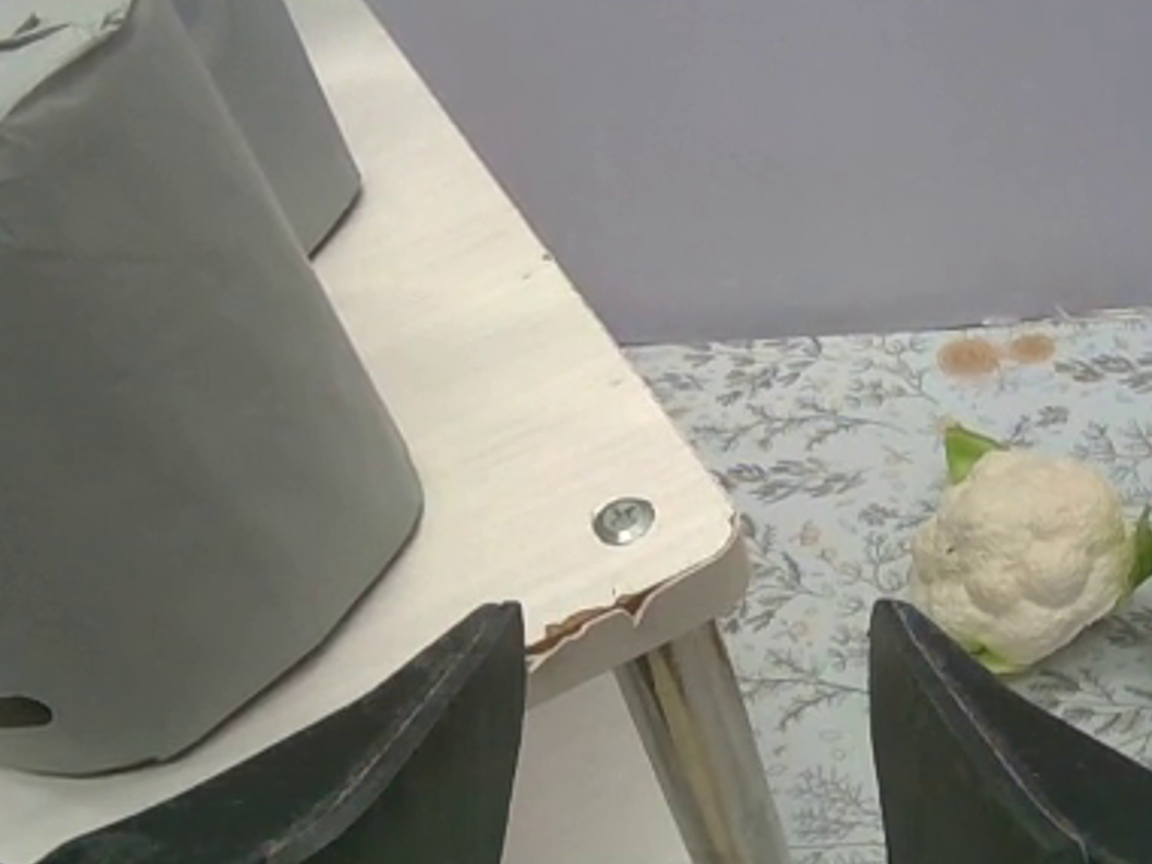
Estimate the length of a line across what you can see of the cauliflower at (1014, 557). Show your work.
True span ≈ 10.1 cm
Endpoints: (921, 528), (1126, 593)
Apparent span = √((1126 - 921)² + (593 - 528)²) = 215 px
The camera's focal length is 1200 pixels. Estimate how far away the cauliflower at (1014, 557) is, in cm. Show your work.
Depth = focal length · true span / apparent span = 1200 · 10.1 / 215 = 56.4 cm
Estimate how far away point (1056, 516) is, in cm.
54.9
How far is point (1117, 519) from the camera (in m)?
0.552
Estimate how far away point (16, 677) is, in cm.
18.4
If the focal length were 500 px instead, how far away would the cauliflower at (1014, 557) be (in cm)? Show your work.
Depth = focal length · true span / apparent span = 500 · 10.1 / 215 = 23.5 cm
